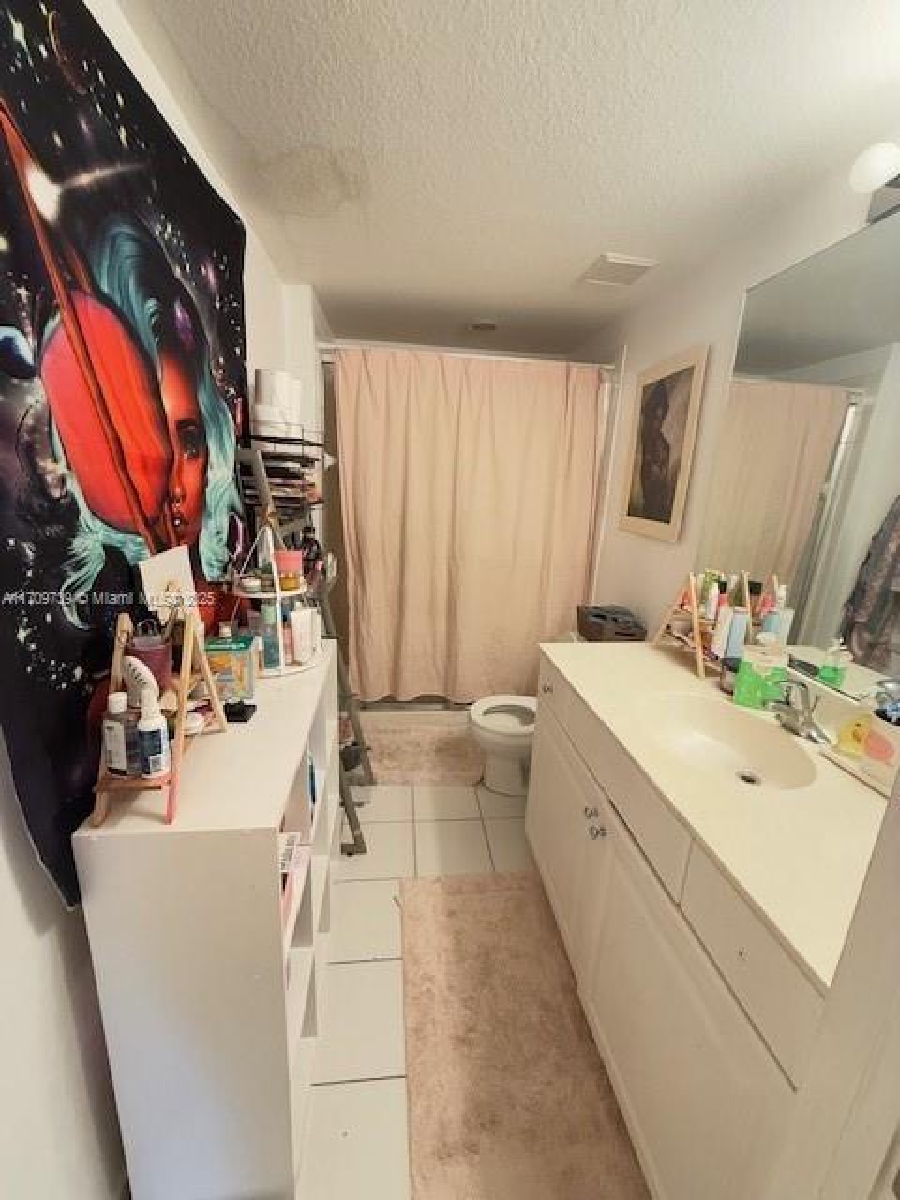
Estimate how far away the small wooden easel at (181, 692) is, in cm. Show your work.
Edge pixels: (195, 607), (166, 823)
Real size ≈ 32.3 cm
Size in the image = √((195 - 166)² + (823 - 607)²) = 218 px
Focal length ≈ 460 px
Depth = focal length × real size / size in the image = 460 × 32.3 / 218 = 68.2 cm
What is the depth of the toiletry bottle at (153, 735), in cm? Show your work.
Edge pixels: (149, 691), (156, 778)
Real size ≈ 12.5 cm
Size in the image = √((156 - 149)² + (778 - 691)²) = 87 px
Depth = focal length × real size / size in the image = 460 × 12.5 / 87 = 66.1 cm
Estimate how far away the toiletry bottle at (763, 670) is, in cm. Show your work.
Edge pixels: (760, 641), (759, 710)
Real size ≈ 18.3 cm
Size in the image = √((760 - 759)² + (710 - 641)²) = 69 px
Depth = focal length × real size / size in the image = 460 × 18.3 / 69 = 122.0 cm
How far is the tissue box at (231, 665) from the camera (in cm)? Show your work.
Edge pixels: (232, 635), (232, 703)
Real size ≈ 14.1 cm
Size in the image = 703 - 635 = 68 px
Depth = focal length × real size / size in the image = 460 × 14.1 / 68 = 95.4 cm
